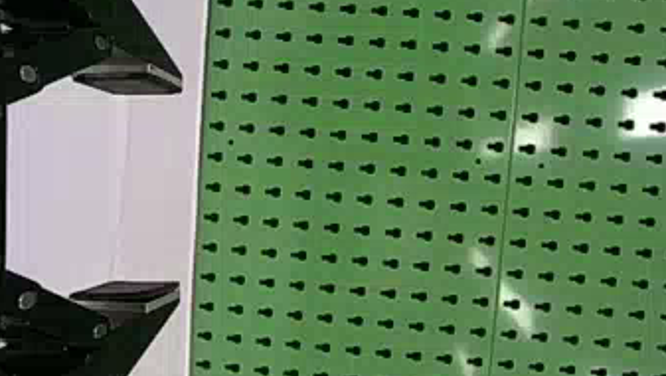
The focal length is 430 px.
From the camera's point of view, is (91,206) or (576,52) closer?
(576,52)

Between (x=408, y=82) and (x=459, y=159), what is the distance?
146 mm

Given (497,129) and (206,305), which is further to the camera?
(206,305)

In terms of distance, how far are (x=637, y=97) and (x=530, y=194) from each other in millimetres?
220

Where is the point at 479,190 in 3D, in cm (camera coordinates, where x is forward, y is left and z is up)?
(66.0, -23.2, -0.5)

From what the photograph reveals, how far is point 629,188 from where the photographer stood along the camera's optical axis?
0.63 metres

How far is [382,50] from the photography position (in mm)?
666

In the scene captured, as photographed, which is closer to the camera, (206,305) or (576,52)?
(576,52)

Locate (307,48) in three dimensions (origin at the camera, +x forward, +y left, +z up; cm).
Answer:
(68.0, 3.9, 22.1)

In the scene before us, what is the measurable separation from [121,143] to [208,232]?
0.19m

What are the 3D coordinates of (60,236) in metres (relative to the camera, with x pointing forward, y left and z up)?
(0.691, 0.423, -0.075)

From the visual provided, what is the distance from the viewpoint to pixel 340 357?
0.70 metres

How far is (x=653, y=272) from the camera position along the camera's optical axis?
63.2 cm

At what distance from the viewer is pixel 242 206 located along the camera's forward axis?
0.71m

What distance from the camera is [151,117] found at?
0.70 m

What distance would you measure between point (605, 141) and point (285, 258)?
53.8 centimetres

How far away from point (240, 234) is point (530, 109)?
503mm

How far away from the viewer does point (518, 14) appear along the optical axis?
0.64 metres

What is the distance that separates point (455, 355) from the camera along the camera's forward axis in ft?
2.22

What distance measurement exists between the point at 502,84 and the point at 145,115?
1.856 feet

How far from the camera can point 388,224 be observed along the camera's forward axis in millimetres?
680
